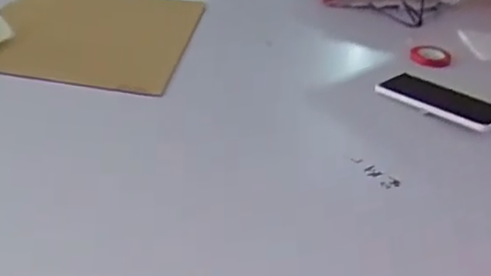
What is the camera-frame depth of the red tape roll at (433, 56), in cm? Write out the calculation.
Edges: (409, 53), (451, 59)
True size across the view ≈ 6.5 cm
Apparent size = √((451 - 409)² + (59 - 53)²) = 42 px
Focal length ≈ 580 px
Distance = focal length · true size / apparent size = 580 · 6.5 / 42 = 89.8 cm
